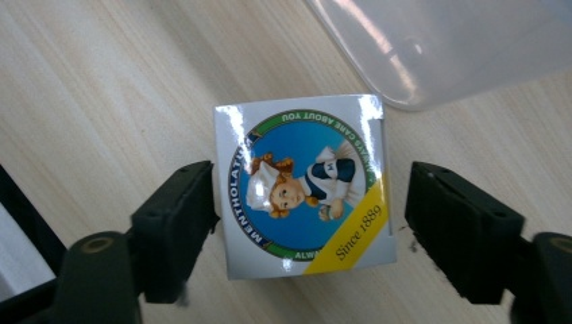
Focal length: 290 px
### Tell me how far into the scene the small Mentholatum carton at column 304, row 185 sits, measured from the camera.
about 2.9 in

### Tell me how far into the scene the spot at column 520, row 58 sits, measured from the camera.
about 5.7 in

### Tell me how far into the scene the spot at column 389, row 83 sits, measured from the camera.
about 5.5 in

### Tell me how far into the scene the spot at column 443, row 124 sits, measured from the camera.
about 5.6 in

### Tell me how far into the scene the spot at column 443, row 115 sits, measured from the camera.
about 5.6 in

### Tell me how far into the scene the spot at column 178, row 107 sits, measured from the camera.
about 5.3 in

